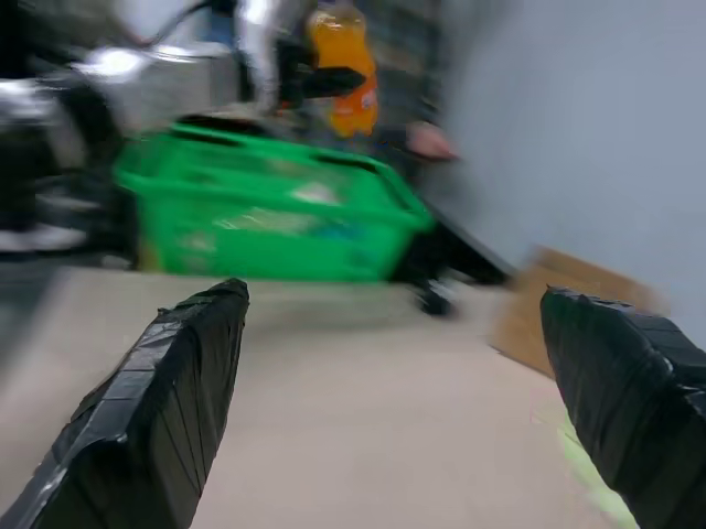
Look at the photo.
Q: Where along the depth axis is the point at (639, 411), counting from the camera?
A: Maybe 6.7 cm.
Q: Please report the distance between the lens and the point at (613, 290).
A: Estimated at 53.7 cm.
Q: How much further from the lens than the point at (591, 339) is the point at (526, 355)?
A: The point at (526, 355) is farther by 46.7 cm.
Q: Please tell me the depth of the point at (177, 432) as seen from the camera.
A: 6.3 cm from the camera.
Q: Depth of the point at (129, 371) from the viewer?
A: The depth is 6.2 cm.
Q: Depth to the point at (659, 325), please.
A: Depth: 7.3 cm.
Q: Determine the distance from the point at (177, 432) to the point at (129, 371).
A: I get 1.1 cm.
